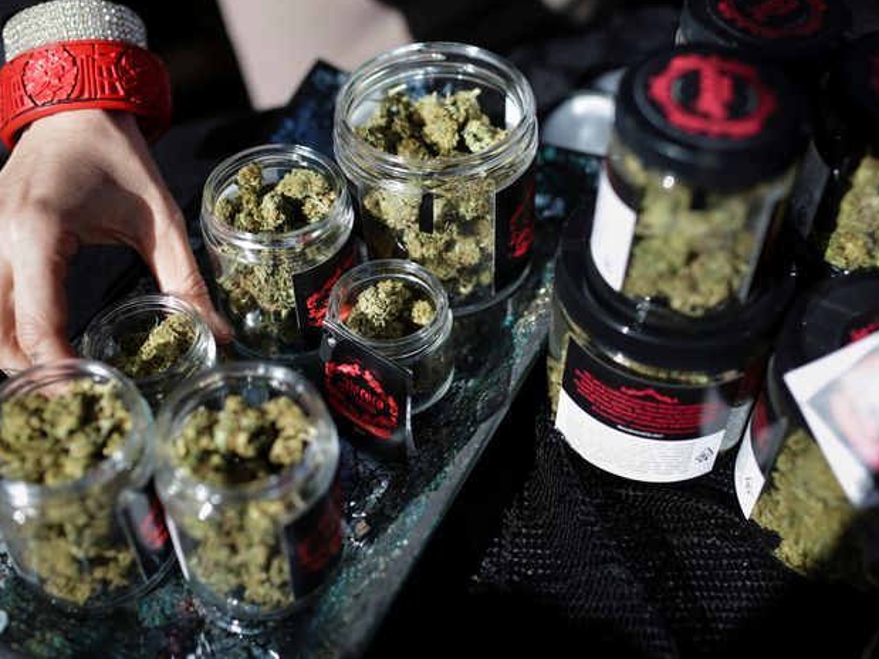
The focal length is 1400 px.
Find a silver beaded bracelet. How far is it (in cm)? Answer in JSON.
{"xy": [71, 24], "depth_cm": 63.9}
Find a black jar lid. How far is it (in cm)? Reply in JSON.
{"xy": [665, 333], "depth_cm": 52.0}
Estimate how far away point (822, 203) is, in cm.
53.7
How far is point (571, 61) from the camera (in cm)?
82.7
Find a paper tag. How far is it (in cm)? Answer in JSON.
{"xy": [872, 404], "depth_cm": 48.1}
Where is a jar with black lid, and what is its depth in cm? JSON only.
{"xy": [651, 372], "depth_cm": 53.1}
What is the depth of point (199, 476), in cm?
49.8
